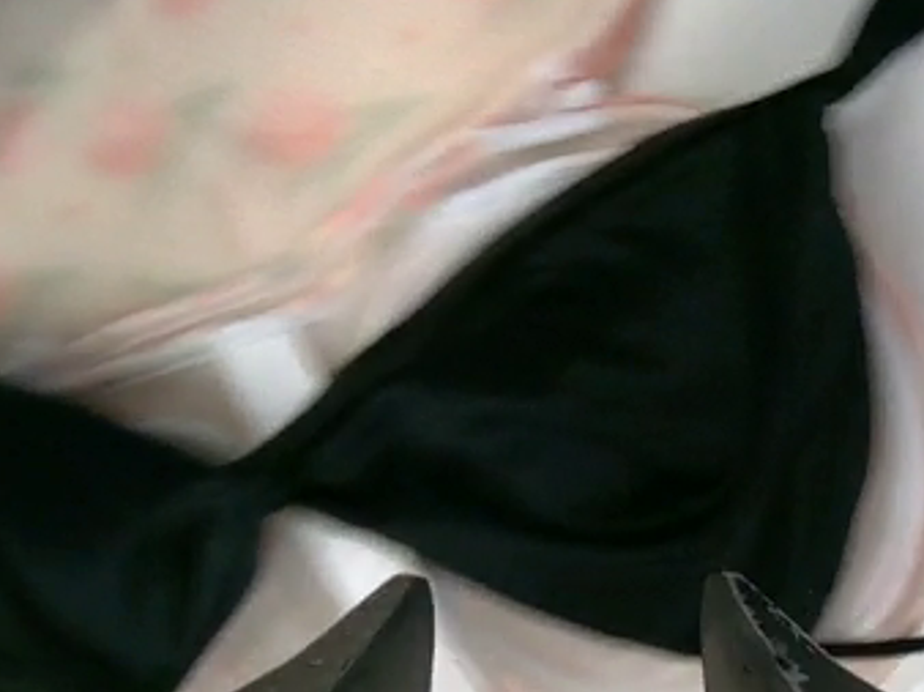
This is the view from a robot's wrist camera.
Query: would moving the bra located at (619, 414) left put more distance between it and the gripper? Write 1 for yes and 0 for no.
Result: 0
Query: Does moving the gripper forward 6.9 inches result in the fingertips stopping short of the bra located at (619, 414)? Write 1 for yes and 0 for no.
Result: 0
